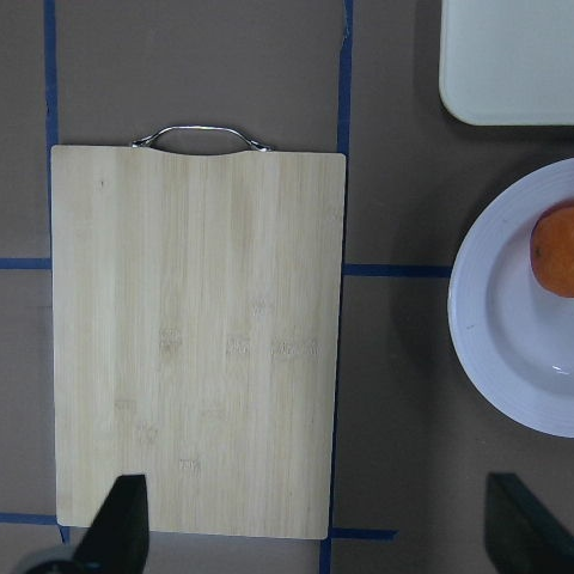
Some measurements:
The plate at <559, 361> within 8 inches of the fingers' ends?
(A) Yes
(B) No
(B)
